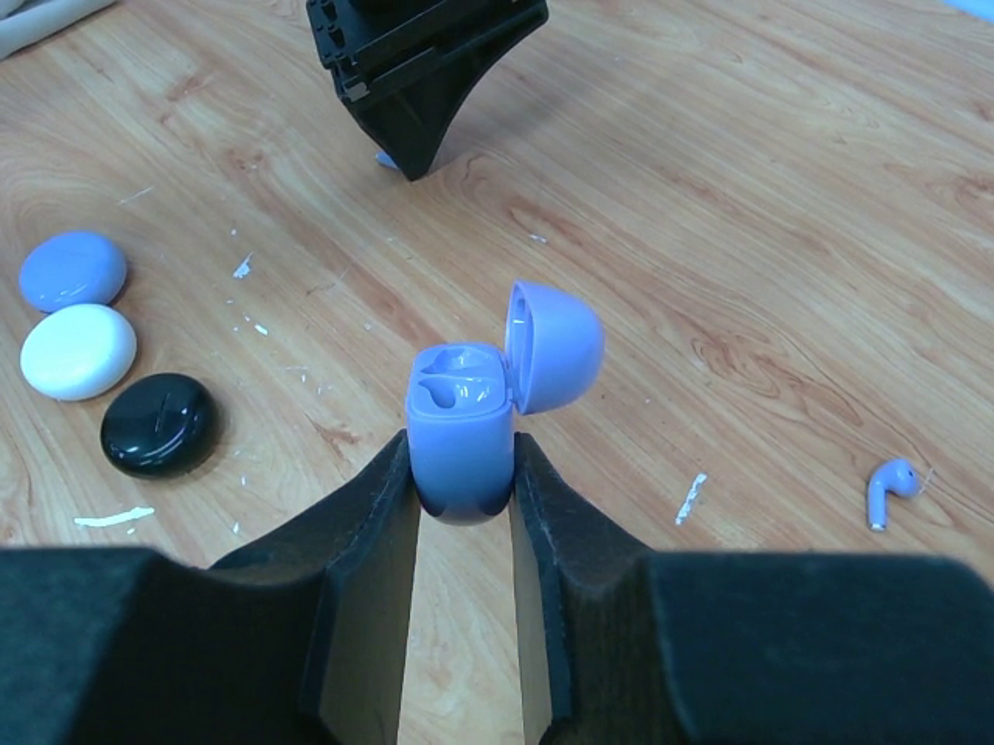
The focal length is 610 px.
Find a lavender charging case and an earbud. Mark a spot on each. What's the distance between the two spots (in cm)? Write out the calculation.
Lavender charging case: at (468, 388), depth ~ 11.6 cm
Earbud: at (895, 477), depth ~ 25.1 cm
Difference across the image ~ 17.9 cm
Depth difference = 25.1 - 11.6 = 13.5 cm
Distance = sqrt(difference across the image**2 + depth difference**2) = sqrt(17.9**2 + 13.5**2) = 22.4 cm
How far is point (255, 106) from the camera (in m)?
0.388
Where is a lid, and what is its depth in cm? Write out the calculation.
Position in the image: (553, 334)
Edge pixels: (554, 289), (554, 408)
Size in the image = 408 - 289 = 119 px
True size ~ 2.3 cm
Depth = focal length * true size / size in the image = 610 * 2.3 / 119 = 11.8 cm
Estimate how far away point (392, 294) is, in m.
0.314
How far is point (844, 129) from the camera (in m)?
0.363
